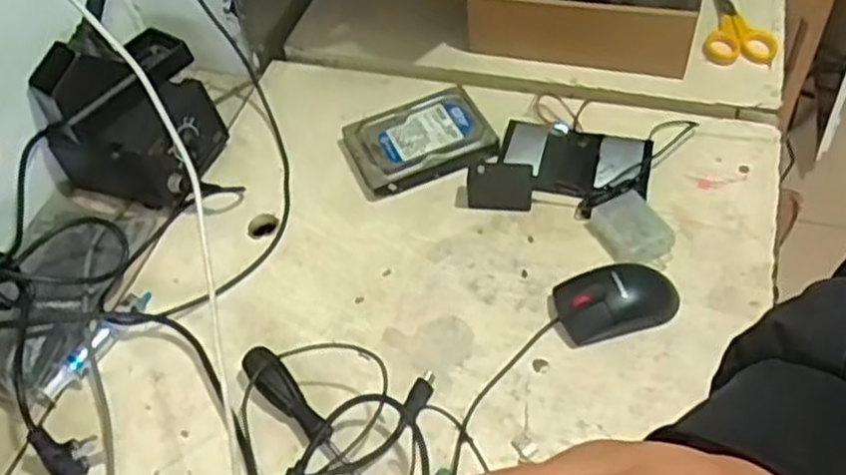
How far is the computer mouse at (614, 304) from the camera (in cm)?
70.8
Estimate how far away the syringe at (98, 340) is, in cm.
71.1
